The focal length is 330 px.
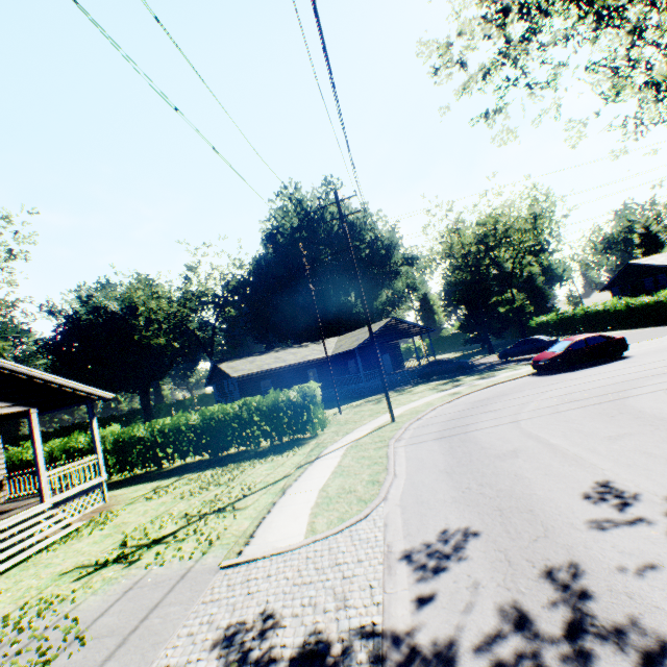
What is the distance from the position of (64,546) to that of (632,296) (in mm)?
47562

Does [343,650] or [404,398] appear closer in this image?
[343,650]

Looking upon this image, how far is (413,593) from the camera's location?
186 inches

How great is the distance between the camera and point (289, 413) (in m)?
17.3

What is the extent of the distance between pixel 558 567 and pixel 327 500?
522 cm

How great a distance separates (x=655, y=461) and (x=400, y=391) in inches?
826

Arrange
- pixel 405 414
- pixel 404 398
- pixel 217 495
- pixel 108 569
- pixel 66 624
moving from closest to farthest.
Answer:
pixel 66 624 < pixel 108 569 < pixel 217 495 < pixel 405 414 < pixel 404 398

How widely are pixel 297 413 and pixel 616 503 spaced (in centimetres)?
1343

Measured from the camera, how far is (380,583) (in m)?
5.09

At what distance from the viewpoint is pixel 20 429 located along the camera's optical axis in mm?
76062

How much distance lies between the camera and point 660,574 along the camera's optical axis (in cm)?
407

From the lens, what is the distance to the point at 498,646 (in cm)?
364

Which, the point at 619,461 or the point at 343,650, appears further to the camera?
the point at 619,461

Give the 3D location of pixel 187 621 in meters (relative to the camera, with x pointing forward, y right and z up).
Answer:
(5.34, -2.35, -4.62)

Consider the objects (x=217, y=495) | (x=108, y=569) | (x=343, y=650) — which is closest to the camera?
(x=343, y=650)

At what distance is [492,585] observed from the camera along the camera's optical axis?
4527mm

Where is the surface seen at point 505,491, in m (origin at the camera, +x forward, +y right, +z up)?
(6.99, 3.61, -3.31)

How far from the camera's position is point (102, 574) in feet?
25.3

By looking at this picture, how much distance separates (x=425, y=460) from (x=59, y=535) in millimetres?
11991

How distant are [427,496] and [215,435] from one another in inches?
530

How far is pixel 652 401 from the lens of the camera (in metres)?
10.3

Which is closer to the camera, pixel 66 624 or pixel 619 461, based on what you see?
pixel 66 624

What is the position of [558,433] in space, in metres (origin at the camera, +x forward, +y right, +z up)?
(9.61, 6.47, -2.87)
